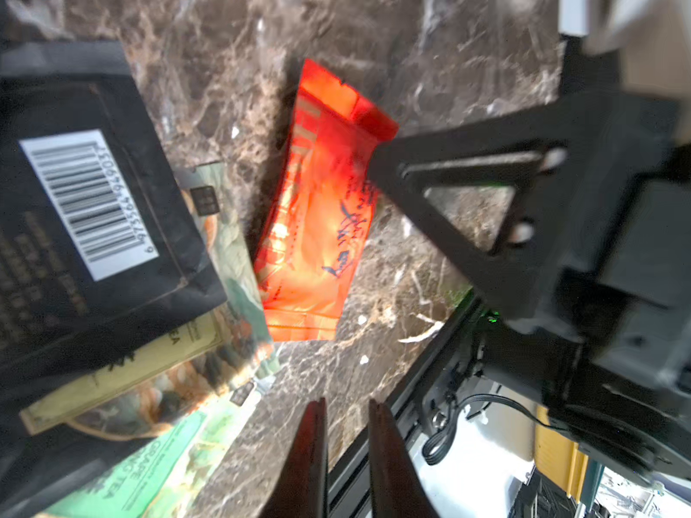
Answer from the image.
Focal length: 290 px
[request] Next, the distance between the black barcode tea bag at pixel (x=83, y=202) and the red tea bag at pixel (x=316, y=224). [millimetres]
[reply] 73 millimeters.
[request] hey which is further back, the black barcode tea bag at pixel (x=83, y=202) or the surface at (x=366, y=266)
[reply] The surface at (x=366, y=266).
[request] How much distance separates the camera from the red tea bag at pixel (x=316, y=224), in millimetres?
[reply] 124 millimeters.
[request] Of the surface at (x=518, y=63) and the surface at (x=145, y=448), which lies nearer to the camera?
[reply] The surface at (x=145, y=448).
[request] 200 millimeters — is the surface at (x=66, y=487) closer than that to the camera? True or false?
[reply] True.
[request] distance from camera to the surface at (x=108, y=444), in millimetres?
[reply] 90 millimeters.
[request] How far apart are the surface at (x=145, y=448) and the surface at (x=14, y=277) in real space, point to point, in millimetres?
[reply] 62 millimeters.
